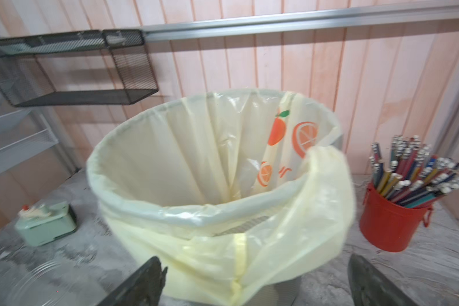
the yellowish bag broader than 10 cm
yes
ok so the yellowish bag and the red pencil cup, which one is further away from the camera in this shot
the red pencil cup
